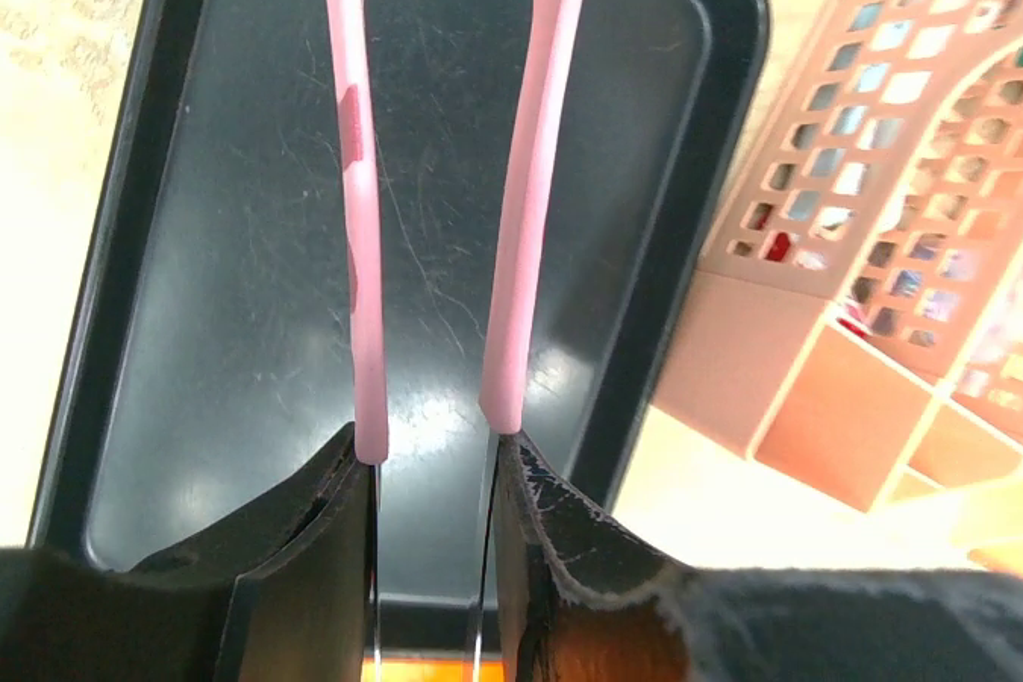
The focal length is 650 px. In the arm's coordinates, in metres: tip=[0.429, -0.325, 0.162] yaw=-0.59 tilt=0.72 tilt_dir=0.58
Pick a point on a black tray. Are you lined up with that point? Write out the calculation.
Black tray: at (203, 393)
Spot straight below the gripper: (343, 328)
Error right in the image: about -0.057 m
Error up in the image: about -0.025 m
Image right, in the arm's axes = (cos(yaw), sin(yaw)) = (cos(-0.59), sin(-0.59)) = (0.831, -0.556)
Image up, in the arm's axes = (-sin(yaw), cos(yaw)) = (0.556, 0.831)
Move = error right * image right + error up * image up = -0.057 * (0.831, -0.556) + (-0.025) * (0.556, 0.831) = (-0.061, 0.011) m
New position = tip + move = (0.429, -0.325) + (-0.061, 0.011) = (0.368, -0.314) m
Distance to move = sqrt((-0.061)^2 + 0.011^2) = 0.062 m
Lined up (within 0.02 m)? 0.062 >= 0.02, so no
